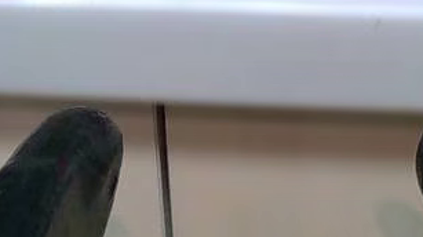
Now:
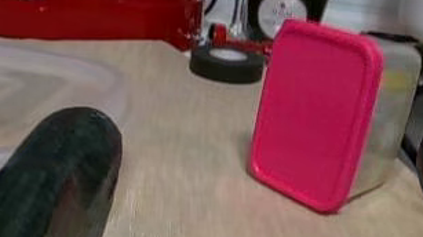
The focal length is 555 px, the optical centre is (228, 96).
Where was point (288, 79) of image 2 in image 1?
out of view
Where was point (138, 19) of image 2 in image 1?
out of view
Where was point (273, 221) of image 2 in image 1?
out of view
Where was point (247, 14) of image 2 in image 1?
out of view
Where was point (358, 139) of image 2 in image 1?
out of view
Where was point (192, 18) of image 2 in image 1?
out of view
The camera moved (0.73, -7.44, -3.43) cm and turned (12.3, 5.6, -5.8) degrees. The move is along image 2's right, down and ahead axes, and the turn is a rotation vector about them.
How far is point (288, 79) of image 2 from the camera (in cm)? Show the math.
Same point in image 1: out of view, so can't triangulate
Depth by eye ≈ 30.3 cm
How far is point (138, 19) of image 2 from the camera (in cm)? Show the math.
Same point in image 1: out of view, so can't triangulate
Depth by eye ≈ 55.4 cm
